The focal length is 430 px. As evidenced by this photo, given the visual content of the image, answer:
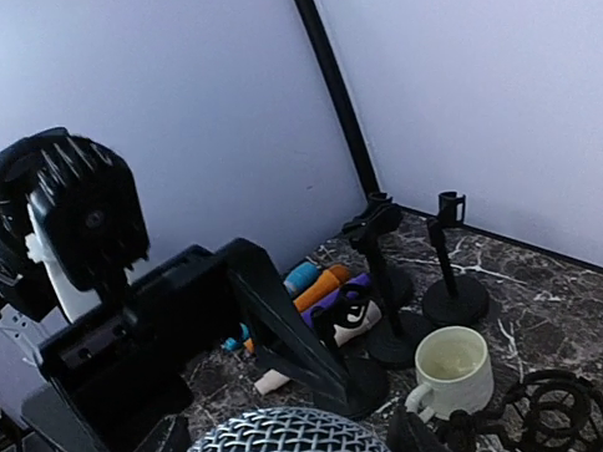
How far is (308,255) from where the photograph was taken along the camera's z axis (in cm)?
95.0

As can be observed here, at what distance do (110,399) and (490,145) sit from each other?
0.705 metres

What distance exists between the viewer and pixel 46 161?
12.3cm

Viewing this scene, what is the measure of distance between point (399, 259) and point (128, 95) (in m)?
0.601

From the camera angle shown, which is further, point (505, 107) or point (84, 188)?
point (505, 107)

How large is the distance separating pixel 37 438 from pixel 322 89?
3.233ft

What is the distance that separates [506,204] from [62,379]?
0.759 meters

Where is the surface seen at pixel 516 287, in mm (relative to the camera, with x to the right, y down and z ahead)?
(354, 101, 639)

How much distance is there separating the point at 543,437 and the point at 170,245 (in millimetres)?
726

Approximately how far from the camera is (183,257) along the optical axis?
0.202 meters

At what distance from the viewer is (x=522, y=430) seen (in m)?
0.436

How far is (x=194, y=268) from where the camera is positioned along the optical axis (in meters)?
0.192

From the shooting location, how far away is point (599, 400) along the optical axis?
0.416 metres

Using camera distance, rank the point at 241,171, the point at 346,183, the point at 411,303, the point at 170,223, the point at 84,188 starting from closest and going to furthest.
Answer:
the point at 84,188, the point at 411,303, the point at 170,223, the point at 241,171, the point at 346,183

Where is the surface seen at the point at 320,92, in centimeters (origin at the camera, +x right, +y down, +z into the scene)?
(4.5, -30.2, 93.7)

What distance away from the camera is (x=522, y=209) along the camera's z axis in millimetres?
705

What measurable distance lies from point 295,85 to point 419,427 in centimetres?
88.8

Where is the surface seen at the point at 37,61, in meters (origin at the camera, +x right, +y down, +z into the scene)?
(-0.461, -0.288, 0.611)

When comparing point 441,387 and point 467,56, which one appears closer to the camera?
point 441,387

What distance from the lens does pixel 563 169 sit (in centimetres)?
58.9

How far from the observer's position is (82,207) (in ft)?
0.418

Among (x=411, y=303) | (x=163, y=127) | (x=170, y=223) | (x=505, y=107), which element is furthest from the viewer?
(x=170, y=223)
